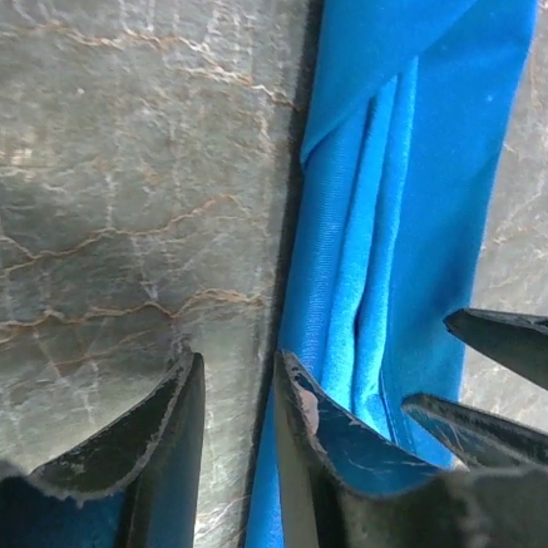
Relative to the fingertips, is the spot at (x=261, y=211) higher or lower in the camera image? Higher.
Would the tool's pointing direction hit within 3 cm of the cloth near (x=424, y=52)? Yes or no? No.
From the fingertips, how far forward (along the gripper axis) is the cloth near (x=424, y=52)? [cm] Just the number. 6.5
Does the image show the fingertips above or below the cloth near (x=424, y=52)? Below.
